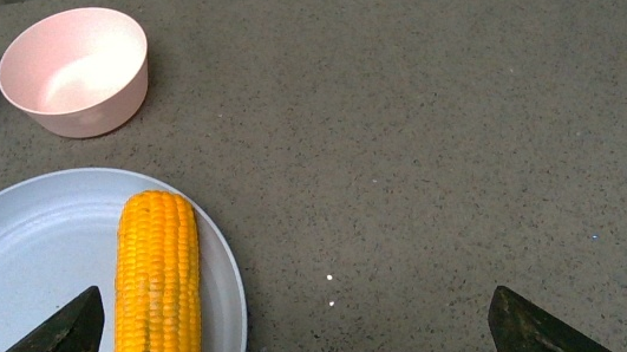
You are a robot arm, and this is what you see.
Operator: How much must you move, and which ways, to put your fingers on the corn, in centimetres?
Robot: Looks like 5.6 centimetres left, 11.0 centimetres down and 10.6 centimetres forward.
